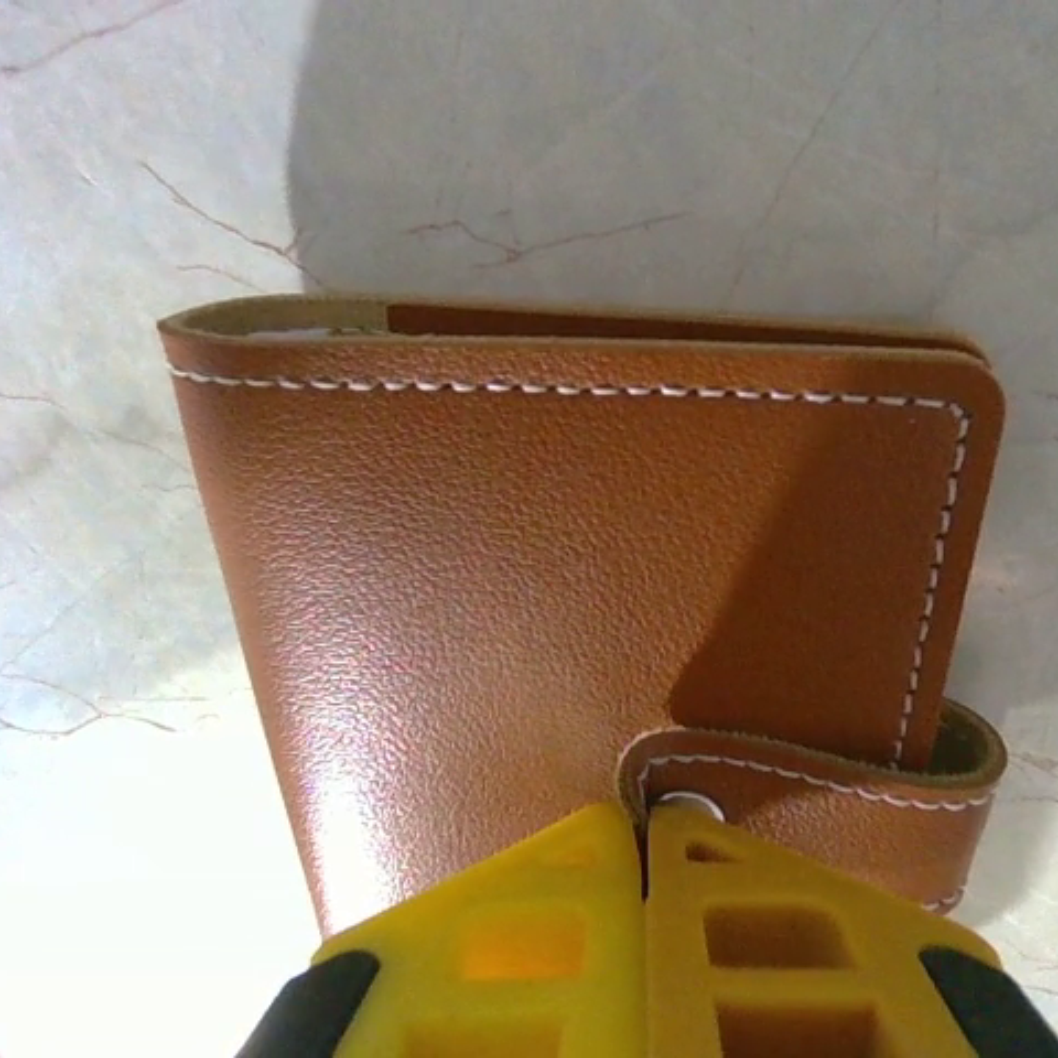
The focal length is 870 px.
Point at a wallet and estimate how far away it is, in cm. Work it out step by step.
Position in the image: (556, 560)
Edges: (237, 616), (963, 587)
Apparent size = sqrt((963 - 237)**2 + (616 - 587)**2) = 727 px
Physical size ~ 7.2 cm
Depth = focal length * physical size / apparent size = 870 * 7.2 / 727 = 8.6 cm
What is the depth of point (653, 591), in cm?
8.1
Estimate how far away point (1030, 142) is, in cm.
7.1
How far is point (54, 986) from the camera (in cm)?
16.9
